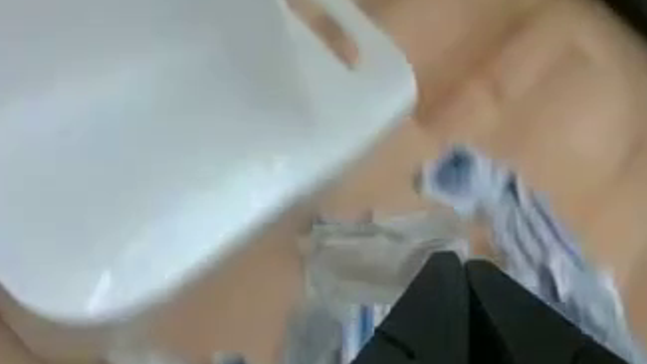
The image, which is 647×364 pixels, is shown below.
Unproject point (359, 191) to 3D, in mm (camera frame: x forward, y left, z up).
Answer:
(389, -22, -6)

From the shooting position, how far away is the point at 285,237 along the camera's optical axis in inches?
14.26

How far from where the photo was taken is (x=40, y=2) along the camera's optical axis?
0.29m

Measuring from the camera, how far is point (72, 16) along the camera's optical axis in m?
0.31

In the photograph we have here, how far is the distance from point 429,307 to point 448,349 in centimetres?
1.3

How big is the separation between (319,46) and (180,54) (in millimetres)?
80

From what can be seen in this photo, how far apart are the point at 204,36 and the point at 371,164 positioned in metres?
0.12

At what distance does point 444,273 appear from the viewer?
97mm

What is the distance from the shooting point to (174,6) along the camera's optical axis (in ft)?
1.20

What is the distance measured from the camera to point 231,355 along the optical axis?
1.040ft

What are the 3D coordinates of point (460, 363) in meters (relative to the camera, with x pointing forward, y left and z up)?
(0.069, -0.015, -0.020)

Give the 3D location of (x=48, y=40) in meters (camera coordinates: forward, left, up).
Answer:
(0.313, 0.125, 0.065)

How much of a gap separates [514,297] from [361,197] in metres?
0.30

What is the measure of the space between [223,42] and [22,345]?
19.5 centimetres

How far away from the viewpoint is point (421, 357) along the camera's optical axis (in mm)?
70

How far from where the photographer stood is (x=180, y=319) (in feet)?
1.05

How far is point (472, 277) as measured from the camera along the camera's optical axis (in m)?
0.09
